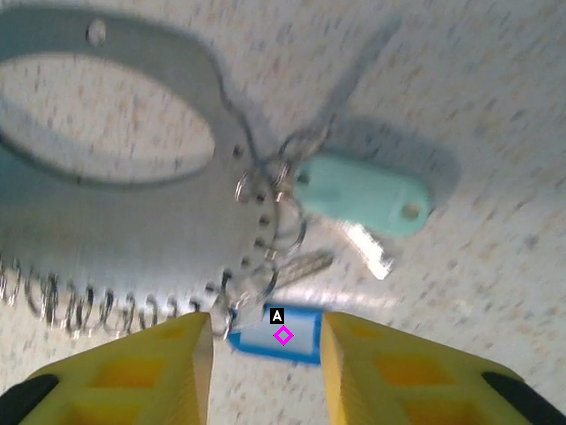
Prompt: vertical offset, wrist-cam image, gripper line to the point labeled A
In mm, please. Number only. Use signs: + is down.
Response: +55

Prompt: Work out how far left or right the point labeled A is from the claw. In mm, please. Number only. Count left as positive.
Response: -8

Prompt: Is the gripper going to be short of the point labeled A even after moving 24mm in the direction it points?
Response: yes

